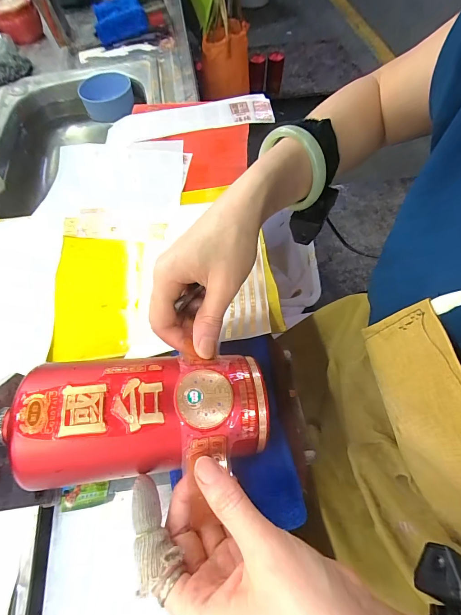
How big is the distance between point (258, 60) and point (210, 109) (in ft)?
5.01

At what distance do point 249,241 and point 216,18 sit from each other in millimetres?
1057

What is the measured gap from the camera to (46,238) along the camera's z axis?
1.510ft

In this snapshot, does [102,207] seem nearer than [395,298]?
No

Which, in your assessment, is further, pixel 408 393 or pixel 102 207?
pixel 102 207

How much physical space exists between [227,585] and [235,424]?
0.08 metres

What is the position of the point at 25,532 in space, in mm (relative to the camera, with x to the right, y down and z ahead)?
(-177, 193, 265)

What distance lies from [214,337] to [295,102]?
2.11 meters

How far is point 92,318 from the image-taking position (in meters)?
0.38

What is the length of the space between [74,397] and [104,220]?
321 millimetres

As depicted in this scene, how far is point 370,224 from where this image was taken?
124.4cm

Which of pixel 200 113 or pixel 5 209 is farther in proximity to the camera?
pixel 5 209

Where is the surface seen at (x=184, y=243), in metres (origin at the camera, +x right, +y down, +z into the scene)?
(-0.035, -0.049, 0.233)

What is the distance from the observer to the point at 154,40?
2.446 feet

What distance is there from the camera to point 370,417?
12.62 inches

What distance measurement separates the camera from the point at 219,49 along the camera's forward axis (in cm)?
86.9

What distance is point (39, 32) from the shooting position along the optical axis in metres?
0.79

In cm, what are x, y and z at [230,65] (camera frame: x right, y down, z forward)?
(-0.1, -75.6, 94.8)

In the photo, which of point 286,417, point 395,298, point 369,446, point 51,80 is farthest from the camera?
point 51,80

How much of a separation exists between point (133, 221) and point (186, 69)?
0.46 meters

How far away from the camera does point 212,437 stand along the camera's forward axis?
210 mm

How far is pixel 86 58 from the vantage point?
0.72 metres

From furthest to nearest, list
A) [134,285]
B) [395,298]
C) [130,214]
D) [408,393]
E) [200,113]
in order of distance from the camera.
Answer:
[200,113] > [130,214] > [134,285] > [395,298] > [408,393]
